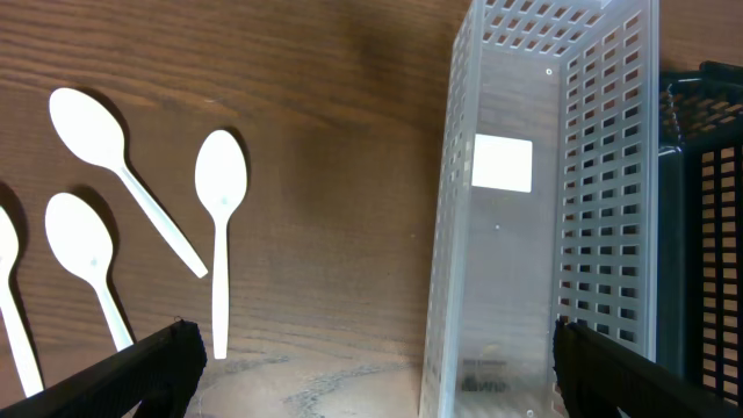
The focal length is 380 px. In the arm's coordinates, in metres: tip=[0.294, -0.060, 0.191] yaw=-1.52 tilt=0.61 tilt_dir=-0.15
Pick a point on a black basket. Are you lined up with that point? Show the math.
Black basket: at (700, 216)
Spot straight below the gripper: (335, 288)
Error right in the image ≈ 0.303 m
Error up in the image ≈ 0.061 m
Image right, in the arm's axes = (cos(yaw), sin(yaw)) = (cos(-1.52), sin(-1.52)) = (0.051, -0.999)
Image up, in the arm's axes = (-sin(yaw), cos(yaw)) = (0.999, 0.051)
Move = error right · image right + error up · image up = 0.303 · (0.051, -0.999) + 0.061 · (0.999, 0.051) = (0.076, -0.300) m
Goal = tip + move = (0.294, -0.060) + (0.076, -0.300) = (0.370, -0.360) m
Distance to move = √(0.076² + (-0.300)²) = 0.309 m
Lined up (within 0.02 m)? 0.309 ≥ 0.02, so no
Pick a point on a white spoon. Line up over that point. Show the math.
White spoon: at (78, 237)
Spot straight below the gripper: (335, 288)
Error right in the image ≈ -0.186 m
Error up in the image ≈ 0.037 m
Image right, in the arm's axes = (cos(yaw), sin(yaw)) = (cos(-1.52), sin(-1.52)) = (0.051, -0.999)
Image up, in the arm's axes = (-sin(yaw), cos(yaw)) = (0.999, 0.051)
Move = error right · image right + error up · image up = -0.186 · (0.051, -0.999) + 0.037 · (0.999, 0.051) = (0.027, 0.188) m
Goal = tip + move = (0.294, -0.060) + (0.027, 0.188) = (0.321, 0.128) m
Distance to move = √(0.027² + 0.188²) = 0.190 m
Lined up before moving (within 0.02 m)? 0.190 ≥ 0.02, so no
